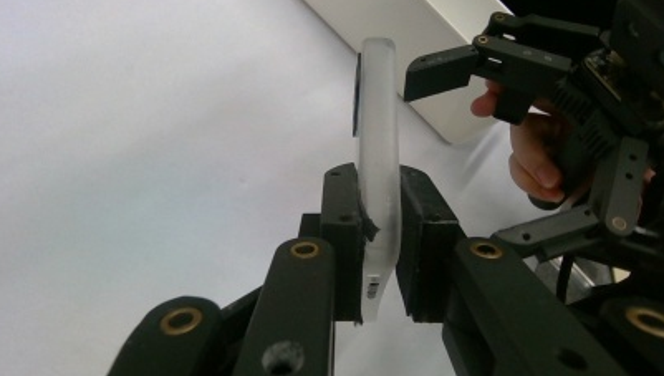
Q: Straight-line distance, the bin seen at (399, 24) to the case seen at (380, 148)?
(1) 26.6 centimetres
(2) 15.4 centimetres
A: (1)
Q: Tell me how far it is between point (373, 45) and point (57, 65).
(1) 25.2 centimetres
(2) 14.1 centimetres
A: (1)
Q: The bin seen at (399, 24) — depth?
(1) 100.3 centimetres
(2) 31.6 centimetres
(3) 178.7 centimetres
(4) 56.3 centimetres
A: (2)
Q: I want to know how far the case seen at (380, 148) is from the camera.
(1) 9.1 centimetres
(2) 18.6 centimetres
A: (1)
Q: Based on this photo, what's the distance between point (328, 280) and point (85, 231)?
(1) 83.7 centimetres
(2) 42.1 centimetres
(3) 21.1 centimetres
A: (3)
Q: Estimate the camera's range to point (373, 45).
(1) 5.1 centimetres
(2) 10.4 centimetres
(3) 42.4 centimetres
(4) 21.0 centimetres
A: (2)
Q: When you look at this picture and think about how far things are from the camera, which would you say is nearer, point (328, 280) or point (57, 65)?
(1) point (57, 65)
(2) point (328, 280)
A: (2)
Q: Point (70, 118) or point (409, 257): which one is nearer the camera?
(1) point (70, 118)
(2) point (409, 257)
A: (2)
